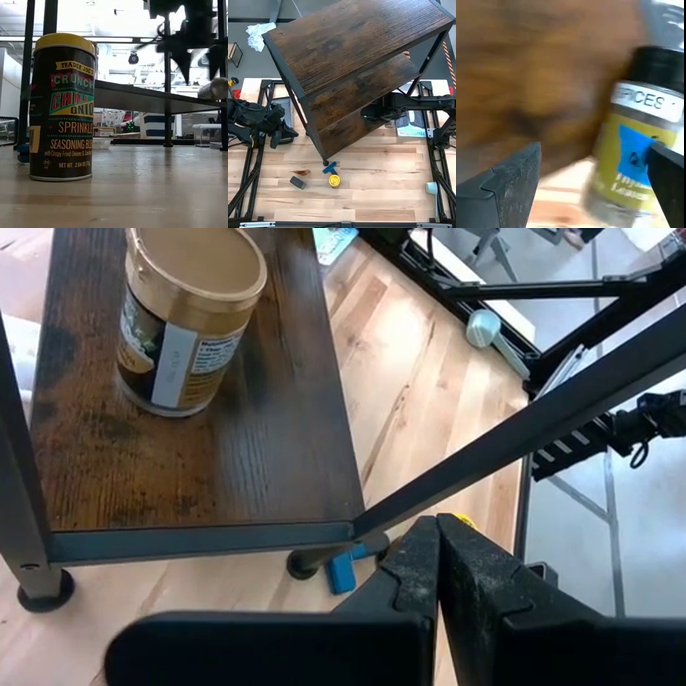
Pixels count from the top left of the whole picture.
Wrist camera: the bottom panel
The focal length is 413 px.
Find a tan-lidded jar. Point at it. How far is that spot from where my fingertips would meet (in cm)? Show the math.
Where the fingertips would meet: pixel (432, 532), depth ≈ 11.0 cm
Tan-lidded jar: pixel (190, 317), depth ≈ 19.1 cm
Forward = object depth - fingertip depth = 19.1 - 11.0 = 8.1 cm
Right of the fingertips ≈ -10.5 cm
Down from the fingertips ≈ -8.6 cm
Straight-line distance = √(forward² + right² + down²) = √(8.1² + (-10.5)² + (-8.6)²) = 15.8 cm
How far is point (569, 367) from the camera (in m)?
0.709
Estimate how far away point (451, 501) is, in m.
0.532
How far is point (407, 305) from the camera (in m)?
0.659
